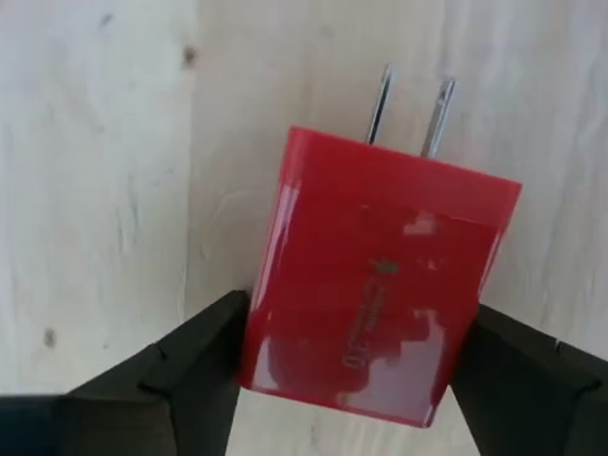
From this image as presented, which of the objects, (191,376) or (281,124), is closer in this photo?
(191,376)

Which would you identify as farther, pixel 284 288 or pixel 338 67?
pixel 338 67

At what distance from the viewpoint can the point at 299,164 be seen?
78 mm

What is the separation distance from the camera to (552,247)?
11.7cm

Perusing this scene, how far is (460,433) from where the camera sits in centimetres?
12.9

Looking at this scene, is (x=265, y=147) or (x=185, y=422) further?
(x=265, y=147)

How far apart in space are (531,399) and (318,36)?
92mm

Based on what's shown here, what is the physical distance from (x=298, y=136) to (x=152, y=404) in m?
0.051

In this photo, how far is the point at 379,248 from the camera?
0.264 ft

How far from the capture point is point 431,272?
0.266 feet

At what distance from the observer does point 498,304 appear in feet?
0.397

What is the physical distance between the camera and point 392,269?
0.081m

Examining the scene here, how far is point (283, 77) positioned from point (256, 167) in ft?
0.079

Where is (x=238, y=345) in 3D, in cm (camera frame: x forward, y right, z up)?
(9.1, -1.5, -2.6)

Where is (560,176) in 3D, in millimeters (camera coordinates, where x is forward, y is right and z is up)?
(112, 70, 14)

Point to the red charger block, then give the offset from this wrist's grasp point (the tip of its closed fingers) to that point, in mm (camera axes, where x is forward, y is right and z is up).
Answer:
(376, 304), offset (-27, 5, 5)

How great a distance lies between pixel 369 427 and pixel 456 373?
0.051 metres

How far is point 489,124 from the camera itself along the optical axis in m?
0.109
